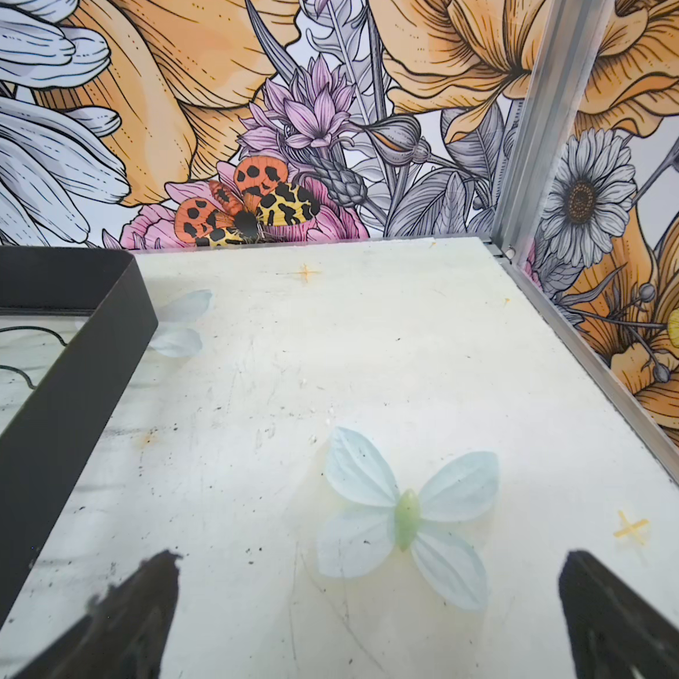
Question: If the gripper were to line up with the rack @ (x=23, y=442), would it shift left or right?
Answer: left

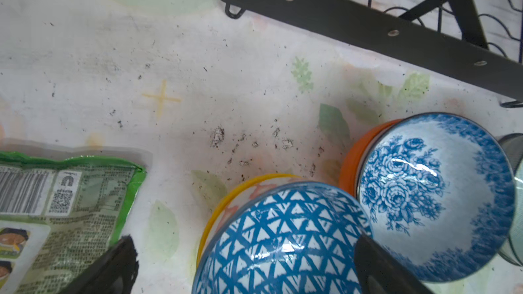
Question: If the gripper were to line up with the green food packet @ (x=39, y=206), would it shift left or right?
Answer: left

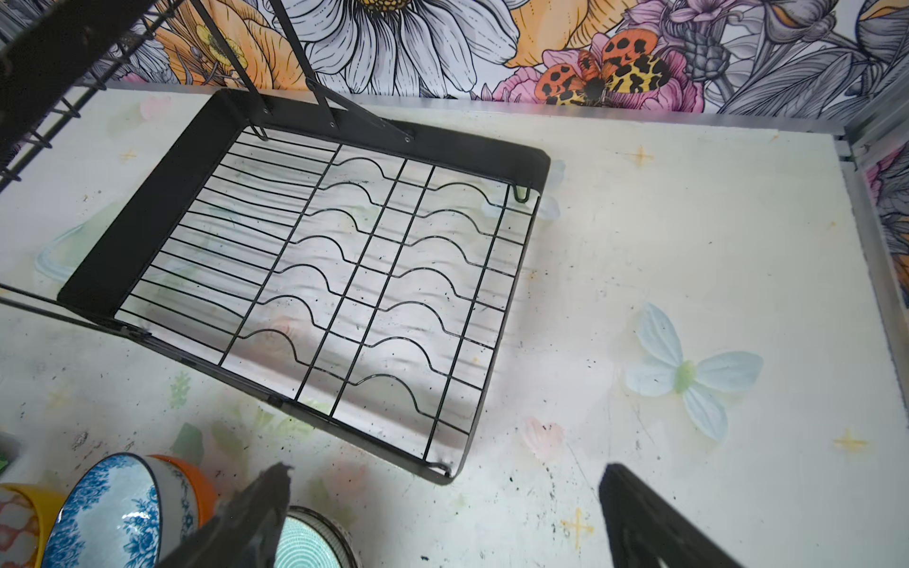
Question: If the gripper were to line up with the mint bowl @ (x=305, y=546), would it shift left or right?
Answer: left

